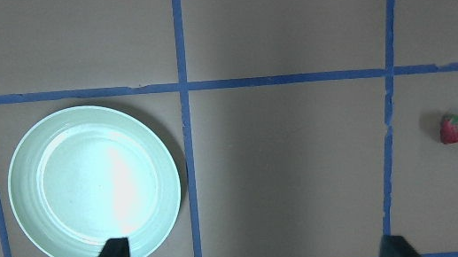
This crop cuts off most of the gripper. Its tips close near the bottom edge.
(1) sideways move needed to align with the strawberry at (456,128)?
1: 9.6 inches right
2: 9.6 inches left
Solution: 1
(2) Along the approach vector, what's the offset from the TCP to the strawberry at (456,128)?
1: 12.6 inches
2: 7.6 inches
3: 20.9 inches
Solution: 1
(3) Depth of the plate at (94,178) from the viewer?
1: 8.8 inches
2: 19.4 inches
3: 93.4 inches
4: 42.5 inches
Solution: 2
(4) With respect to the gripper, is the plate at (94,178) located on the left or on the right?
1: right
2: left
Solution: 2
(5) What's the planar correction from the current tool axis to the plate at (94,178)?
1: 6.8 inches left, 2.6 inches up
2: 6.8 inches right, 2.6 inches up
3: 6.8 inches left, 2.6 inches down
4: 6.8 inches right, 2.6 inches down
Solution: 3
